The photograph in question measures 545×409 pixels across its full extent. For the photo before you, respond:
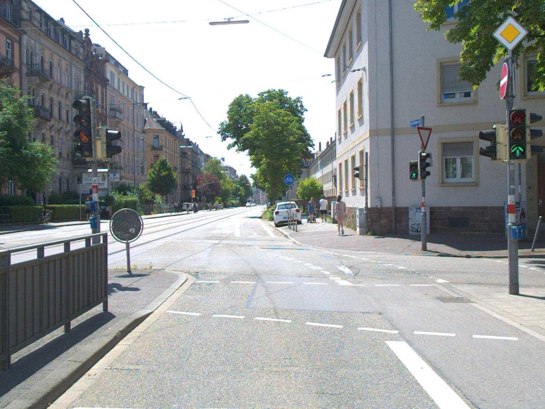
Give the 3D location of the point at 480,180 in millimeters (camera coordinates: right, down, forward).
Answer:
(7984, -877, 21691)

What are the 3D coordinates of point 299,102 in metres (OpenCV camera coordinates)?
(3.04, -10.84, 63.19)

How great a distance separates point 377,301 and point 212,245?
38.7 feet

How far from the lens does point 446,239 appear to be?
2032cm

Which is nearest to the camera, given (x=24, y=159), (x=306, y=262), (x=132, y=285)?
(x=132, y=285)

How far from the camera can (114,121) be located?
76.8 metres

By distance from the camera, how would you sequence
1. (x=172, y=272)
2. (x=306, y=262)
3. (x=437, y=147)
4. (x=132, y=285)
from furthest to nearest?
(x=437, y=147) > (x=306, y=262) > (x=172, y=272) > (x=132, y=285)

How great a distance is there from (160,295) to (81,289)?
2804 millimetres

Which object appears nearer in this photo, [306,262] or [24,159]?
[306,262]

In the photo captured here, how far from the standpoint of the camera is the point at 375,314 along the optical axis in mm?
8048

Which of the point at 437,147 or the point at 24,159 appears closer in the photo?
the point at 437,147

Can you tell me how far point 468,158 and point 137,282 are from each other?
15.9m

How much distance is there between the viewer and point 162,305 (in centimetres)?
853

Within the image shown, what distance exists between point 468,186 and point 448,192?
780 mm

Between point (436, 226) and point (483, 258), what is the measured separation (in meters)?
7.14

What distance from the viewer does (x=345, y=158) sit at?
3103cm

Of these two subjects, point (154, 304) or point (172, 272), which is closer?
point (154, 304)

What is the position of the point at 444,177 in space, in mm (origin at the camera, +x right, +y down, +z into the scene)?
(6813, -1032, 22405)

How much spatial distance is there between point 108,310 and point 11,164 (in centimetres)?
3124

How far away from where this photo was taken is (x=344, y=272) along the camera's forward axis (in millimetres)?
12689

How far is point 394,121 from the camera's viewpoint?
75.1 feet

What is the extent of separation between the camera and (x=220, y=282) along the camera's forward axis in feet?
36.2

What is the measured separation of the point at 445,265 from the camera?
13.5m
